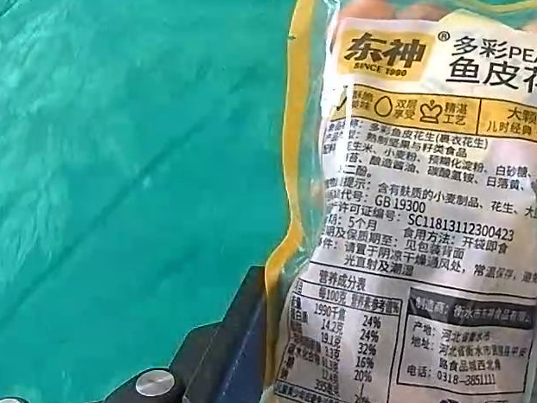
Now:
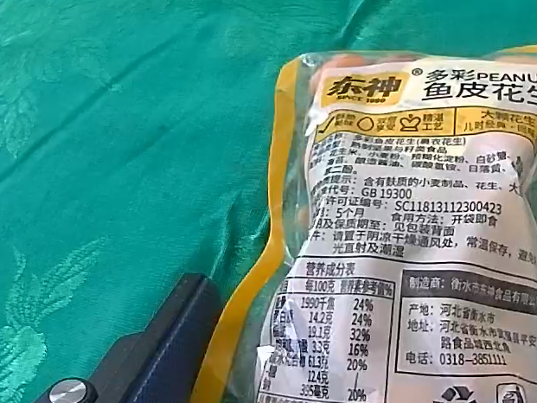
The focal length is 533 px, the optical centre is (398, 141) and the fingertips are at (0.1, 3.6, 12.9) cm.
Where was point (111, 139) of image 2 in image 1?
[145, 249]
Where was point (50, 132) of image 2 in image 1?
[83, 233]
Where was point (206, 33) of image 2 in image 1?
[239, 114]
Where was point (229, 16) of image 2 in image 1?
[265, 92]
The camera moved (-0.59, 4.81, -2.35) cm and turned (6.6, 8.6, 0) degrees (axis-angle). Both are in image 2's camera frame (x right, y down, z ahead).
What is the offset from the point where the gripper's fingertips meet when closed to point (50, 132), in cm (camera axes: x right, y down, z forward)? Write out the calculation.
In image 1: (83, 233)
Lens distortion: too large to triangulate
Estimated depth ≈ 15.0 cm
Right of the camera ≈ -11.6 cm
Down from the camera ≈ -0.3 cm
From the fingertips = (right, down, depth) − fingertips = (-11.6, -0.3, 15.0) − (0.1, 3.6, 12.9) = (-11.7, -3.9, 2.1) cm
Between the fingers? no
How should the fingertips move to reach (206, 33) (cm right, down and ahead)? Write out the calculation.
In image 1: (239, 114)
Lens distortion: large, but it has little effect on this depth
Without the rotation = (239, 114) rotated by (-6.6, -8.6, 0) degrees = (147, 176)
Parallax in y = 176 − 33 = 143 px
Pixels from centre = 176 − 141 = 35 px
Depth = (focal length × move down − pixels from centre × move ahead) / parallax = (533 × 4.81 − 35 × (-2.35)) / 143 = (2563.73 − (-82.25)) / 143 = 2645.98 / 143 = 18.5 cm
Right of the camera ≈ -7.1 cm
Down from the camera ≈ -4.0 cm
From the fingertips = (right, down, depth) − fingertips = (-7.1, -4.0, 18.5) − (0.1, 3.6, 12.9) = (-7.2, -7.6, 5.6) cm
Between the fingers? no
